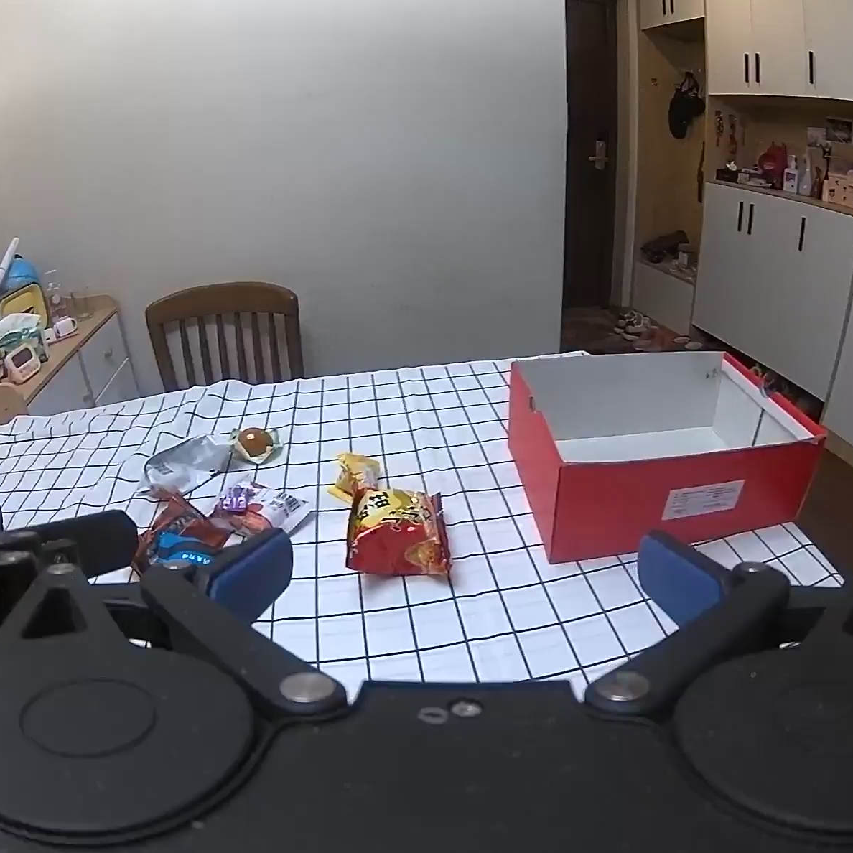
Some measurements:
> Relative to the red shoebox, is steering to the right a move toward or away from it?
toward
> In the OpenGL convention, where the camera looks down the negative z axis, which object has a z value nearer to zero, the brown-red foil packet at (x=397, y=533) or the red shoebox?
the brown-red foil packet
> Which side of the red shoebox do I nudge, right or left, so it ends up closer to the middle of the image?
right
